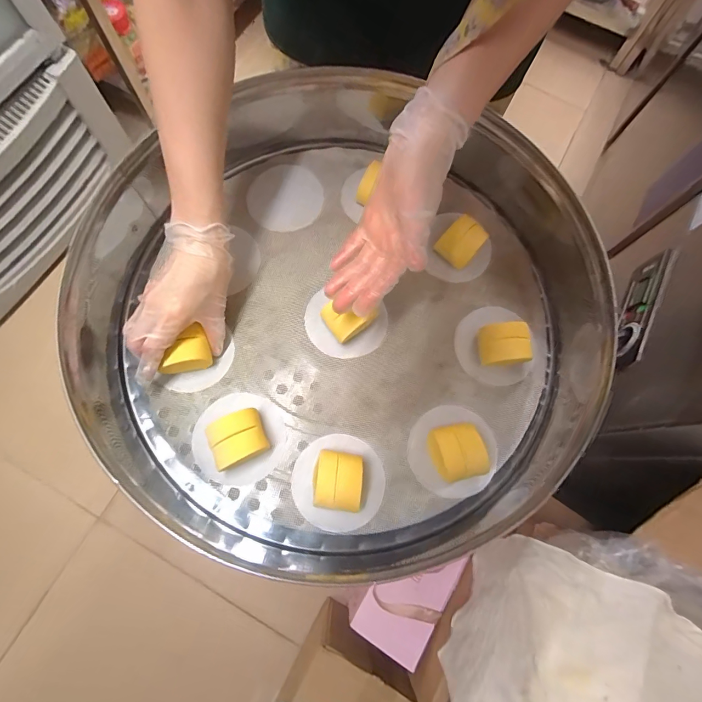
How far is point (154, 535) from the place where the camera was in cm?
88.4

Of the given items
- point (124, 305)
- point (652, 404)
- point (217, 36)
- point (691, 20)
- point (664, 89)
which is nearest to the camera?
point (217, 36)

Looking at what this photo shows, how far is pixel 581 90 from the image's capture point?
4.398ft

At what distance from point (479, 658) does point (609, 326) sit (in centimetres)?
39.2

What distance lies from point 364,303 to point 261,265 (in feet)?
0.57

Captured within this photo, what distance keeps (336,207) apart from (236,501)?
0.37m

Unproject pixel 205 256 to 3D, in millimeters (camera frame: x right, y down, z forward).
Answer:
(-142, -92, 375)

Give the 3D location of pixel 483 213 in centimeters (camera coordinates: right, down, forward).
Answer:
(17.8, -18.5, 51.6)

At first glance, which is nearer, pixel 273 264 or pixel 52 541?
pixel 273 264

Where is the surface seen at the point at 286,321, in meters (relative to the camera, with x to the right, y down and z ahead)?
(-0.077, -0.035, 0.453)

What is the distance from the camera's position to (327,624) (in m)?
0.69

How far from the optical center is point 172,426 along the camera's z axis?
41.3 cm

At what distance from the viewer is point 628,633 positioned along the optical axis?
0.36 m

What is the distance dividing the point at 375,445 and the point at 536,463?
0.553 ft

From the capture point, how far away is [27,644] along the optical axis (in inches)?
32.08

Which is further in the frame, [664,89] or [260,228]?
[664,89]

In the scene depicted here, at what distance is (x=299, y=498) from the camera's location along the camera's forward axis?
1.291 ft

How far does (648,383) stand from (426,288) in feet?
0.81

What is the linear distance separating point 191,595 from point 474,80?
104.3cm

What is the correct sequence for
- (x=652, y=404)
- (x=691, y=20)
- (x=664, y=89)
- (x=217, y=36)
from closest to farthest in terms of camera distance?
(x=217, y=36) < (x=652, y=404) < (x=664, y=89) < (x=691, y=20)

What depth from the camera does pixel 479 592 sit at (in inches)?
19.53

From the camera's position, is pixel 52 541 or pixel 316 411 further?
pixel 52 541

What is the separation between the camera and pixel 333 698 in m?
0.62
